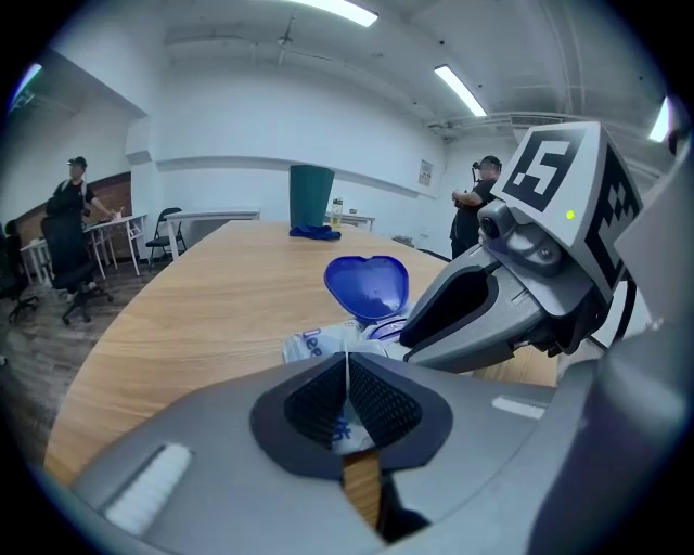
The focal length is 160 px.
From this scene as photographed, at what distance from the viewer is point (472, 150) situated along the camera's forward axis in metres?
2.651

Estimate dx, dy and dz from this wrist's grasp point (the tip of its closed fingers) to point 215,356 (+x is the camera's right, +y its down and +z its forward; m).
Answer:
(-0.127, 0.022, 0.006)

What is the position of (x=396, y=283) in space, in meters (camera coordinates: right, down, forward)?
(0.061, 0.012, 0.189)

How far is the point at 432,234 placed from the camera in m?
3.988

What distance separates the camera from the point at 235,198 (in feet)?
6.746

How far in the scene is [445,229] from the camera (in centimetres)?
364.7

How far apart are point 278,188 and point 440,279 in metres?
2.763

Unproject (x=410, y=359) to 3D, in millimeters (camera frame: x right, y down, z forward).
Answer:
(47, 63, 106)

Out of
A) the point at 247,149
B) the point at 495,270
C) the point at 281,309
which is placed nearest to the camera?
the point at 495,270

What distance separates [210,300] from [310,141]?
2.823 metres

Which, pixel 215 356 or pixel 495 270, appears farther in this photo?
pixel 215 356

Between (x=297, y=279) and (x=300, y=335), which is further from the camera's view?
(x=297, y=279)

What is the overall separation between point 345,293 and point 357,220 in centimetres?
264.6

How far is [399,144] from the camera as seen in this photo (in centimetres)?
268.6

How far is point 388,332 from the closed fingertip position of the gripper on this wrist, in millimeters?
49

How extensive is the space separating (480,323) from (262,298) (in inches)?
9.29

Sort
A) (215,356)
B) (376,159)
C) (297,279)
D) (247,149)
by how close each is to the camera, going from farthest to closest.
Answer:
(376,159), (247,149), (297,279), (215,356)

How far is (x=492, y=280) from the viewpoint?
8.8 centimetres

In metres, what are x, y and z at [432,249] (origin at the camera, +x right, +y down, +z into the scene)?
(2.318, -0.628, 4.038)

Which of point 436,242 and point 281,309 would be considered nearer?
point 281,309

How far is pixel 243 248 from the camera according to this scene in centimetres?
39.6

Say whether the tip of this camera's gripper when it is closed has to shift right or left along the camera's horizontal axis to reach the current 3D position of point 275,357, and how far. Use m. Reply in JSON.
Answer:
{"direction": "left", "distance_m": 0.071}

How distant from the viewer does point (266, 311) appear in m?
0.189

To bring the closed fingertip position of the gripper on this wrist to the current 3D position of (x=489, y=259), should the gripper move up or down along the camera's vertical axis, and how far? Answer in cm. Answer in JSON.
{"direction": "up", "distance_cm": 6.4}

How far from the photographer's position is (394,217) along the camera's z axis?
11.400 ft

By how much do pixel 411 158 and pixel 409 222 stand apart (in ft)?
4.820

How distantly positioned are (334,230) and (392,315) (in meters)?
0.730
